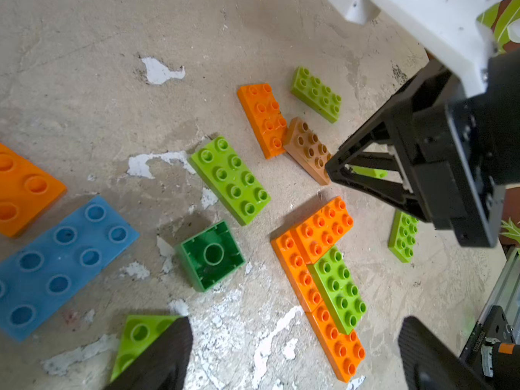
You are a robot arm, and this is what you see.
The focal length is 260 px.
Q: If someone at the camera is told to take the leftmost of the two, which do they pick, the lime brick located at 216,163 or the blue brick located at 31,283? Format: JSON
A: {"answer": "the blue brick"}
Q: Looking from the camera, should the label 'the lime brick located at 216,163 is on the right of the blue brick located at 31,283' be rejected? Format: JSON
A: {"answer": "no"}
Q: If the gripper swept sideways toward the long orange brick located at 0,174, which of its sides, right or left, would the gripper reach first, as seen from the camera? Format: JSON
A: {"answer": "right"}
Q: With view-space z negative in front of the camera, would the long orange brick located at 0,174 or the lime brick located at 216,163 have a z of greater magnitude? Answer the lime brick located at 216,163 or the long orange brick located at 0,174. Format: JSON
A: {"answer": "the lime brick"}
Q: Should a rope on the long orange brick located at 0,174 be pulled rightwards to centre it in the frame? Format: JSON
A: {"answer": "yes"}
